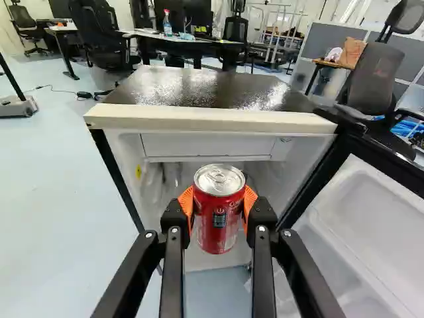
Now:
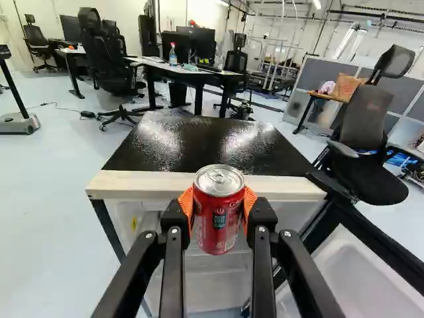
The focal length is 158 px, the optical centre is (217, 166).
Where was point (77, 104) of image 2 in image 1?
[72, 85]
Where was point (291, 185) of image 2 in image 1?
[299, 119]
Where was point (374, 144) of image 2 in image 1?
[382, 108]
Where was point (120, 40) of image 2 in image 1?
[111, 13]
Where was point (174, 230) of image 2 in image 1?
on the gripper
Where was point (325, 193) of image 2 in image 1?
[336, 125]
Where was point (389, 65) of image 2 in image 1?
[401, 19]
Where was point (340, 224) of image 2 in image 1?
[351, 154]
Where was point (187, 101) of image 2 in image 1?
hidden
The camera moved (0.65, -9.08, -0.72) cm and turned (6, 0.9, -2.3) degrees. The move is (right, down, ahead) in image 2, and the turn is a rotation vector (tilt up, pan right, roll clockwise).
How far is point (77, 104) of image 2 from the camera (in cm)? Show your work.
Match in image 1: (72, 85)
Lens distortion: too large to triangulate
Depth ~ 260.4 cm
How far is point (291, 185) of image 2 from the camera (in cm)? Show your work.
Match in image 1: (299, 119)
Lens distortion: small
With the camera's turn undone = (299, 119) rotated by (-6, -0.9, 2.3) degrees = (295, 140)
Parallax in y = 140 - 185 = -45 px
Pixels from centre = 140 - 166 = -26 px
Depth = (focal length * move down - pixels from centre * move ahead) / parallax = (158 * (-9.08) - (-26) * (-0.72)) / (-45) = (-1434.64 - 18.72) / (-45) = -1453.36 / (-45) = 32.3 cm
